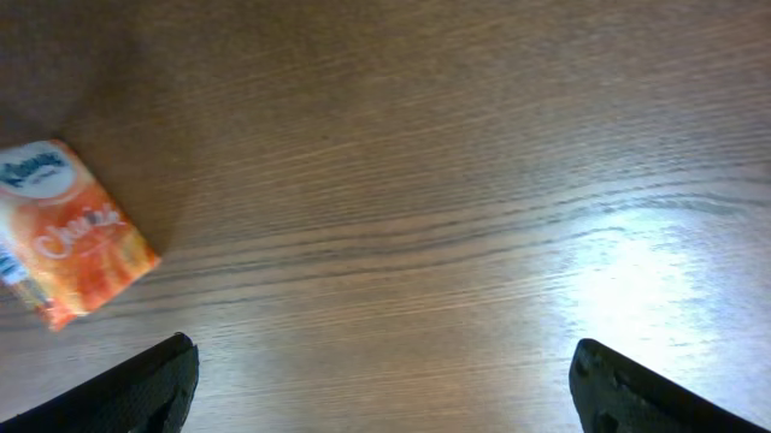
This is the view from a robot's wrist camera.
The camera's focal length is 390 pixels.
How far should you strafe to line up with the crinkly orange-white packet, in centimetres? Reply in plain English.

Something like 14.0 cm left.

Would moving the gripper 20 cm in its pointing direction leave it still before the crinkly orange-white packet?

no

